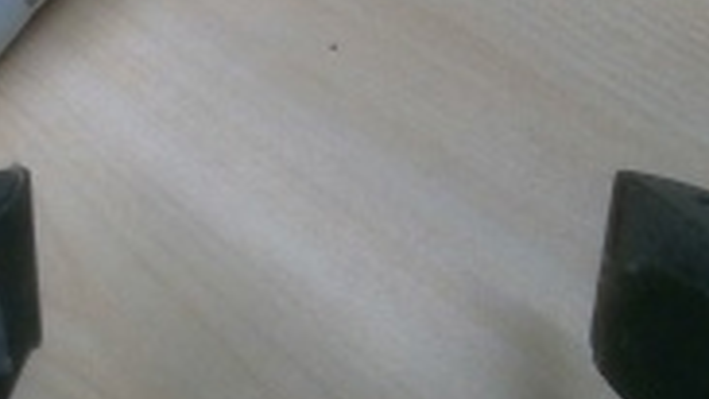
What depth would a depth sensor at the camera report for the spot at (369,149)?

5.4 in

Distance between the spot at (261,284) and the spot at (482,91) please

1.9 in

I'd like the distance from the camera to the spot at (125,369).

4.8 in

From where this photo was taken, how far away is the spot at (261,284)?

5.1 in

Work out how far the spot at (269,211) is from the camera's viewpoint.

5.2 in

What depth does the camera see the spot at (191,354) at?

4.9 in

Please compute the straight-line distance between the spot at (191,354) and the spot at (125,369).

0.4 in

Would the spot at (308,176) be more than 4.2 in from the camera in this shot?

yes

